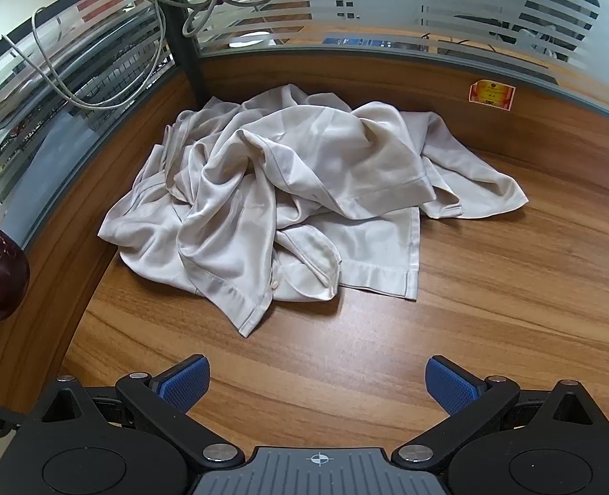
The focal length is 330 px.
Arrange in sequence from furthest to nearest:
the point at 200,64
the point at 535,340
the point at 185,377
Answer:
the point at 200,64 > the point at 535,340 > the point at 185,377

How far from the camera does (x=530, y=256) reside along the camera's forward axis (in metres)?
0.34

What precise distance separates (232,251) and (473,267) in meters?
0.28

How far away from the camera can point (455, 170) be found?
1.340 ft

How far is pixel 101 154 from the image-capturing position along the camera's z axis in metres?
0.39

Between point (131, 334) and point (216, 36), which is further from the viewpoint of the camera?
point (216, 36)

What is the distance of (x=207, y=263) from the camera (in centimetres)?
36.3

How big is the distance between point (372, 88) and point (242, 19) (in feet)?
0.75

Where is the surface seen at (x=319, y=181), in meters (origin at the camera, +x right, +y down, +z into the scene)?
(0.017, -0.074, 0.365)

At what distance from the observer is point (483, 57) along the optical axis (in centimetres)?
35.0

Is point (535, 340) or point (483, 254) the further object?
point (483, 254)

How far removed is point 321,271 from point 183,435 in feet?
0.95

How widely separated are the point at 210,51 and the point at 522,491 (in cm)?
60.3

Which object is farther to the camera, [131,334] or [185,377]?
[131,334]

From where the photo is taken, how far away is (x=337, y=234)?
0.39 m

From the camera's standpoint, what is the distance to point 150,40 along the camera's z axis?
43.0cm

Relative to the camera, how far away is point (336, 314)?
33.5cm

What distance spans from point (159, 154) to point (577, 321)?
60.1 centimetres

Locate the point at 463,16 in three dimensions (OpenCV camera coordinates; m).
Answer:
(0.199, -0.306, 0.315)

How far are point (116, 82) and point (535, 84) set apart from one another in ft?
2.02

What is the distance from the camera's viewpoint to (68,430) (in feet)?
0.18

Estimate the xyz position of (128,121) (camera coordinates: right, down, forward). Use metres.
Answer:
(-0.263, -0.190, 0.416)

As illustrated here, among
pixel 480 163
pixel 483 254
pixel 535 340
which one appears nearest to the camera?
pixel 535 340
